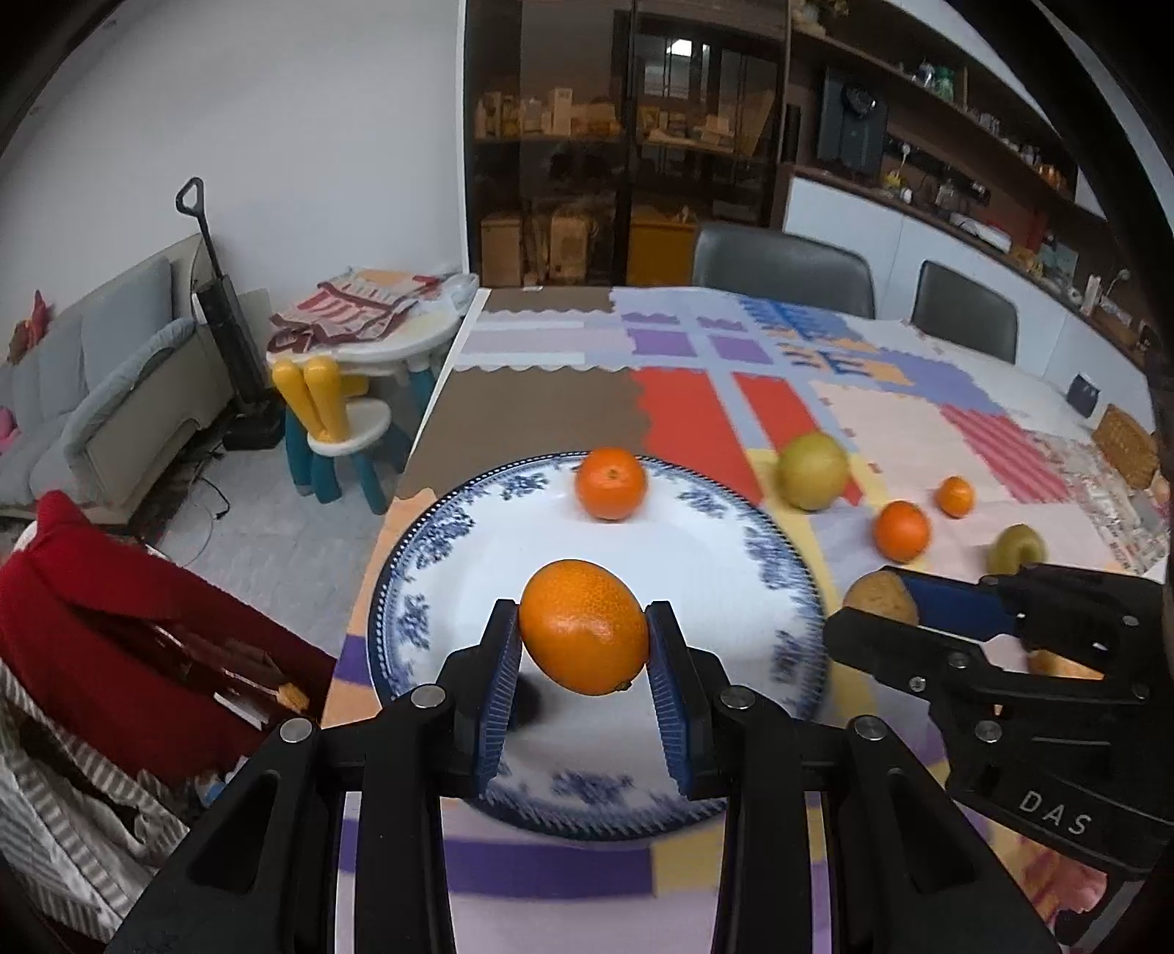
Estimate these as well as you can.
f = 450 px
Input: How wide should I open the fingers to get around the orange seen at (x=585, y=630) in inches?
Output: Side to side, the width of the orange seen at (x=585, y=630) is about 1.4 in.
Input: which is nearer, the orange seen at (x=585, y=630) or the blue-rimmed plate seen at (x=585, y=773)
Output: The nearer to the camera, of the orange seen at (x=585, y=630) and the blue-rimmed plate seen at (x=585, y=773), is the orange.
